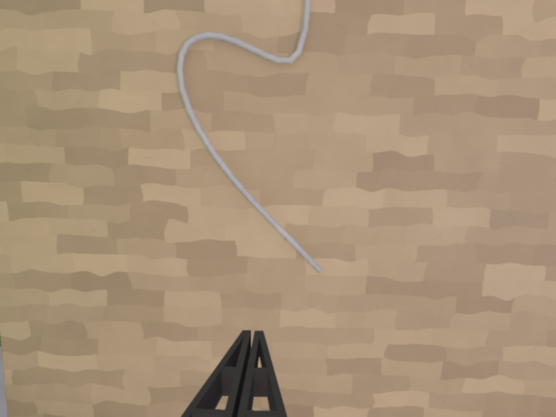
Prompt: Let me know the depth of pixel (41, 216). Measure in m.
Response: 0.389 m

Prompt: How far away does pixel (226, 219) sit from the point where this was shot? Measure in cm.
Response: 38.7 cm

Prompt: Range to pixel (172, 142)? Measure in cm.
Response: 37.7 cm

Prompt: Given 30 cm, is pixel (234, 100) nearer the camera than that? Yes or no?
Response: no

